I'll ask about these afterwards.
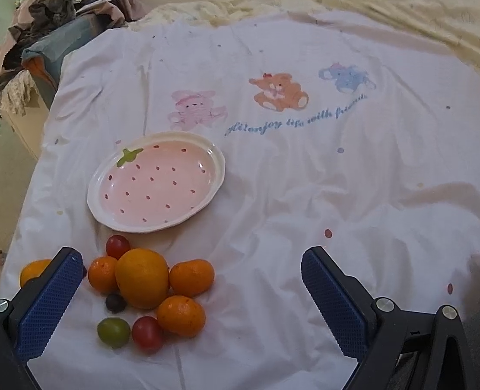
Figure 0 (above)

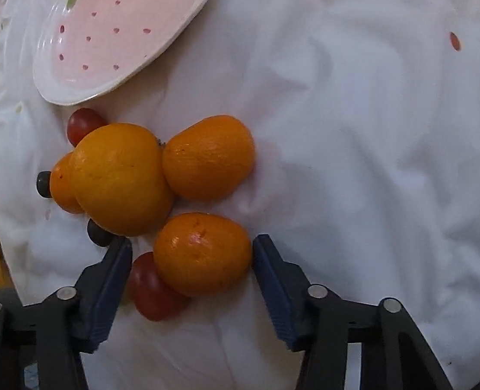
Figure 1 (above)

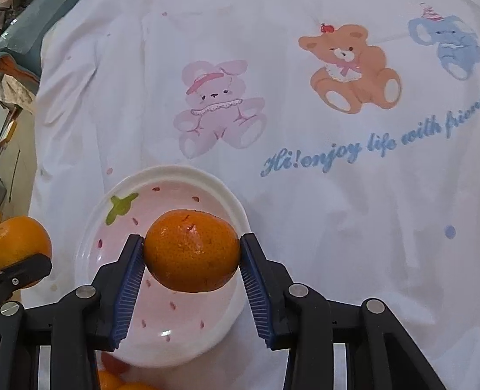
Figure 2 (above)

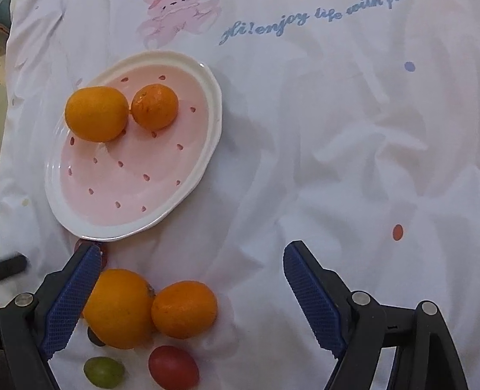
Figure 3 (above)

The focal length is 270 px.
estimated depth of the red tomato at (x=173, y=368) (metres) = 0.148
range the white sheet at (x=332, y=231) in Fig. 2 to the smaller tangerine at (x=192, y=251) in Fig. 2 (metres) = 0.142
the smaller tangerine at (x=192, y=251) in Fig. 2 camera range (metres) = 0.103
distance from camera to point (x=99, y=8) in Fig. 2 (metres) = 0.436
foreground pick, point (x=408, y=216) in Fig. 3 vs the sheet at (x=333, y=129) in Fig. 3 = point (x=408, y=216) in Fig. 3
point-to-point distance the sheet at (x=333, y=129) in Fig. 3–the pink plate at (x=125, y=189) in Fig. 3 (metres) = 0.185
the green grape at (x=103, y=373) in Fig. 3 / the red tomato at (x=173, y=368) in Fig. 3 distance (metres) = 0.065
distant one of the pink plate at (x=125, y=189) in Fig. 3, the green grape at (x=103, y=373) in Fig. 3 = pink plate
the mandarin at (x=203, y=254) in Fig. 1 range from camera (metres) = 0.104
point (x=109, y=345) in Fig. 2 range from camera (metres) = 0.060
